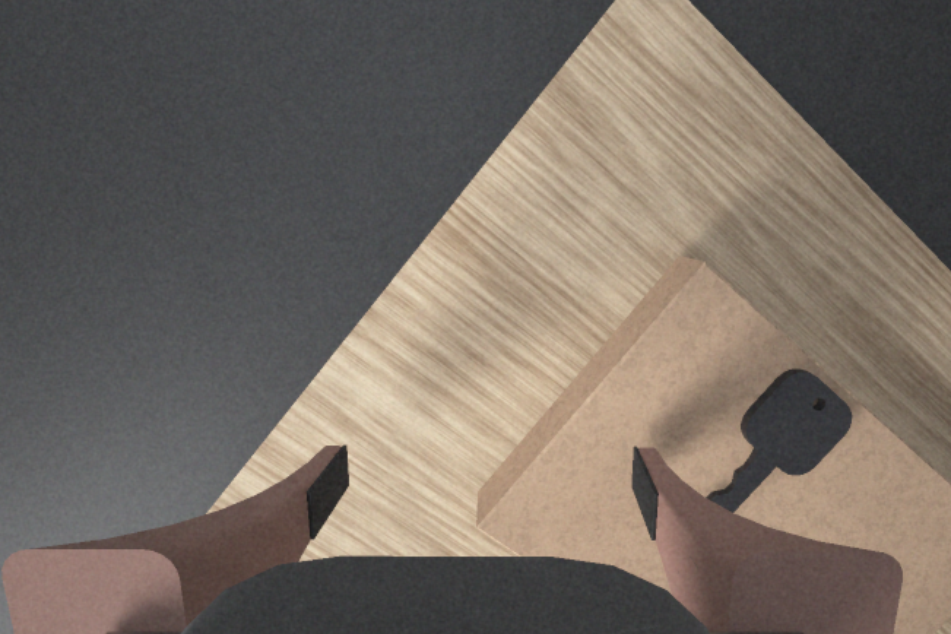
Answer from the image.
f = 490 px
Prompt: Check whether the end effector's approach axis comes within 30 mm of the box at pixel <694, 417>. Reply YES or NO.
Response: NO

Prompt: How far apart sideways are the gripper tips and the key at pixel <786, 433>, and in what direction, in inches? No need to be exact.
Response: right by 3 in

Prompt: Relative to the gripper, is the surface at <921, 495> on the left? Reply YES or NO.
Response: NO

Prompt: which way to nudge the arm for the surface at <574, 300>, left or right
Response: right

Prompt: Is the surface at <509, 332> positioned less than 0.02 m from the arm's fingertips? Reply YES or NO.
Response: NO

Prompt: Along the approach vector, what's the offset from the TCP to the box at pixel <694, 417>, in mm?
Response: 6 mm

